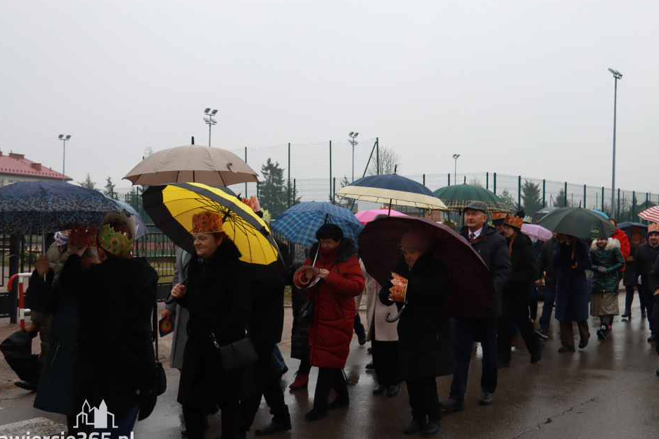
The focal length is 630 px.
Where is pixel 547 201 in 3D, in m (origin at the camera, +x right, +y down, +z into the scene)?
(7.37, -0.61, 21.09)

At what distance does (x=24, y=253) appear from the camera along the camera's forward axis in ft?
39.9

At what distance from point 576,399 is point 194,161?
467 cm

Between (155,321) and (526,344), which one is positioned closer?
(155,321)

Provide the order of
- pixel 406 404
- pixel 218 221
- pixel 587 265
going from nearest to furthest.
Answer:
pixel 218 221 → pixel 406 404 → pixel 587 265

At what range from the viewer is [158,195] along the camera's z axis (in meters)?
4.66

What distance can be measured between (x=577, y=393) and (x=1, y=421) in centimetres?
567

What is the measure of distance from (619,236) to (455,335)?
24.5 feet

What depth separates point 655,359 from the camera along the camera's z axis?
8486 millimetres

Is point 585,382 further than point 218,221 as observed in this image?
Yes

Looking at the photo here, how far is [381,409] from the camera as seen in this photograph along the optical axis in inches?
240

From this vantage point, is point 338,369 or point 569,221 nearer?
point 338,369

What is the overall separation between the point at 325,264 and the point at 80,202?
7.03ft

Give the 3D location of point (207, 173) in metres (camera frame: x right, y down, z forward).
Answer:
(-1.44, -0.55, 7.48)

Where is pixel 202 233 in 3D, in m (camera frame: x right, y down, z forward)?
(-0.82, 0.09, 4.10)

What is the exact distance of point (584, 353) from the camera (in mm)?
8922

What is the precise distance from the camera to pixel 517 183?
2015 centimetres

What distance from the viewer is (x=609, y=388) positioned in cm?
688

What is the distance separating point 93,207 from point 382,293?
2336 mm

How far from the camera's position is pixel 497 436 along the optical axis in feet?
17.2

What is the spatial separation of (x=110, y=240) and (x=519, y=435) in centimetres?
369

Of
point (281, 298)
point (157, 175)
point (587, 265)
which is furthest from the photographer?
point (587, 265)

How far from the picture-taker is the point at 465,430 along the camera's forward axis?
540 cm
